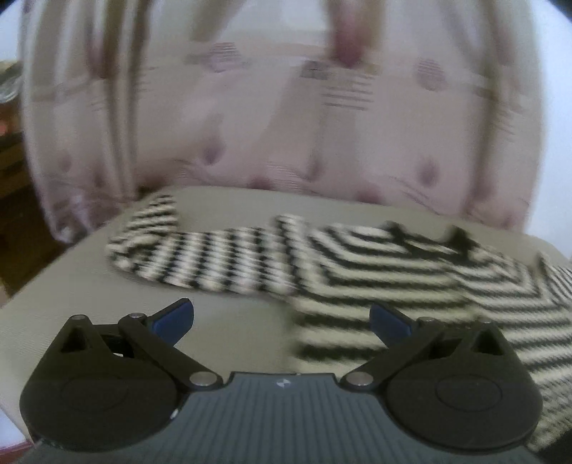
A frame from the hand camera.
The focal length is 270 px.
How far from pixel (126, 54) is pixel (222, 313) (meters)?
0.600 meters
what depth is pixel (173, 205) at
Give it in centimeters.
48.3 centimeters
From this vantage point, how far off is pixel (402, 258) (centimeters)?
36.3 centimeters
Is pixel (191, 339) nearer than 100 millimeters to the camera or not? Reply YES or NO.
NO
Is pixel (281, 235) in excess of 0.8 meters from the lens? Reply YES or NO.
NO
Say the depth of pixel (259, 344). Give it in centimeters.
23.0 centimeters
